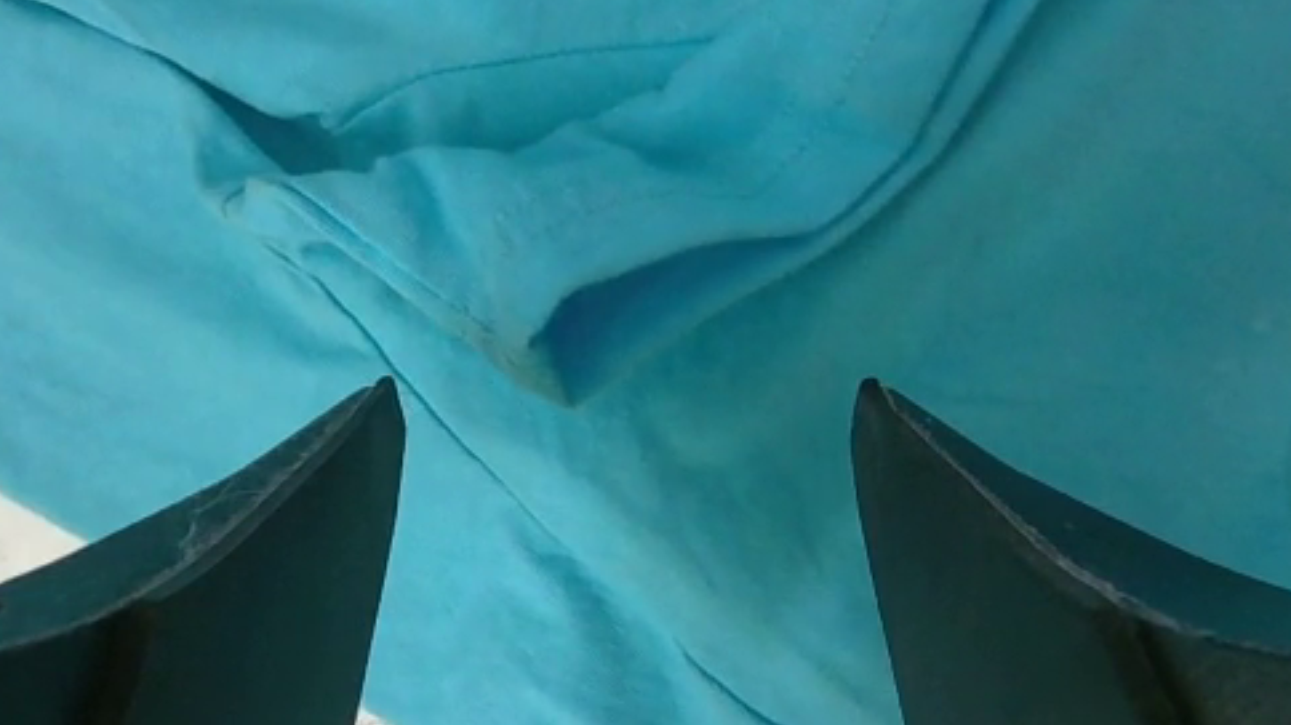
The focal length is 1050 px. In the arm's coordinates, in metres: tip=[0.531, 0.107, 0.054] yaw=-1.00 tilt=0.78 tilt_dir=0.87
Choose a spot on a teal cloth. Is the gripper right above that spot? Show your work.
Teal cloth: pixel (628, 38)
Spot straight below the gripper: (663, 380)
Gap right in the picture ≈ -0.008 m
Gap up in the picture ≈ 0.055 m
Picture right, in the arm's axes = (cos(yaw), sin(yaw)) = (cos(-1.00), sin(-1.00)) = (0.540, -0.841)
Picture up, in the arm's axes = (-sin(yaw), cos(yaw)) = (0.841, 0.540)
Move = gap right × picture right + gap up × picture up = -0.008 × (0.540, -0.841) + 0.055 × (0.841, 0.540) = (0.042, 0.036) m
Goal = tip + move = (0.531, 0.107) + (0.042, 0.036) = (0.573, 0.143) m
Length of the move = √(0.042² + 0.036²) = 0.055 m
Lined up (within 0.02 m)? 0.055 ≥ 0.02, so no
